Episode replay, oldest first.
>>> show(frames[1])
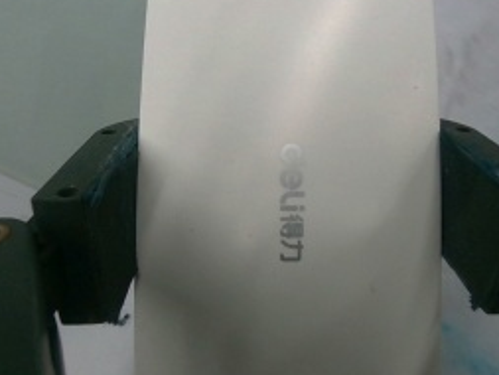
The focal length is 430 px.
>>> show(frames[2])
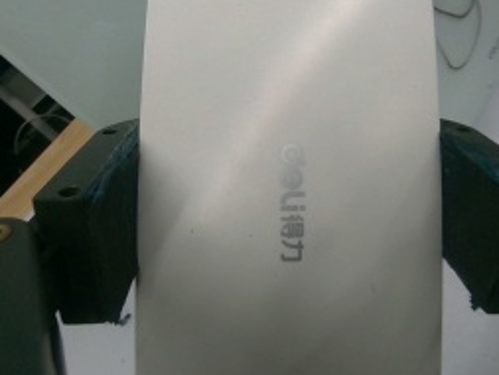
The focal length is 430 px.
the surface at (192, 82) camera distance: 8.8 centimetres
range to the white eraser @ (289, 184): 8.7 centimetres
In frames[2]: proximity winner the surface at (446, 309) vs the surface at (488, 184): The surface at (488, 184)
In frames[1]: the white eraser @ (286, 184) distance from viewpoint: 8.7 centimetres
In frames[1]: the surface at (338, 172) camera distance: 8.7 centimetres
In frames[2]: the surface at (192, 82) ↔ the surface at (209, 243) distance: 3.3 centimetres
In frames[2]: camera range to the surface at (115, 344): 26.7 centimetres
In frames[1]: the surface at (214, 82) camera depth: 8.7 centimetres
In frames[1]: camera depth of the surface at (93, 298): 7.5 centimetres
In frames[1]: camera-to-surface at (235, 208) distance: 8.8 centimetres
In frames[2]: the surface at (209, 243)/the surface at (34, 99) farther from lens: The surface at (34, 99)
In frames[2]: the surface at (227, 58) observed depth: 8.7 centimetres
